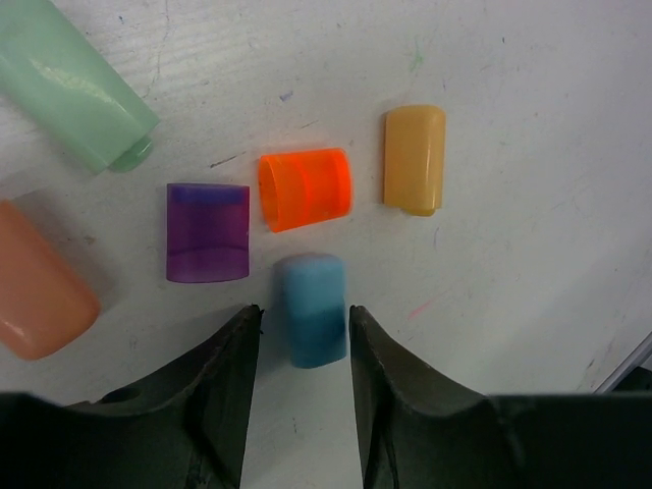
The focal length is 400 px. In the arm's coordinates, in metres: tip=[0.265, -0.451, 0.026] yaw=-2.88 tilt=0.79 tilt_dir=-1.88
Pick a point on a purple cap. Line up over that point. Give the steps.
Purple cap: at (207, 214)
Where the gripper would land: (310, 313)
Error right in the picture ≈ -0.036 m
Error up in the picture ≈ 0.040 m
Picture right, in the arm's axes = (cos(yaw), sin(yaw)) = (cos(-2.88), sin(-2.88)) = (-0.966, -0.259)
Picture up, in the arm's axes = (-sin(yaw), cos(yaw)) = (0.259, -0.966)
Move = error right · picture right + error up · picture up = -0.036 · (-0.966, -0.259) + 0.040 · (0.259, -0.966) = (0.045, -0.029) m
Goal = tip + move = (0.265, -0.451) + (0.045, -0.029) = (0.310, -0.480) m
Length of the move = √(0.045² + (-0.029)²) = 0.054 m
Lined up before the move (within 0.02 m)? 0.054 ≥ 0.02, so no
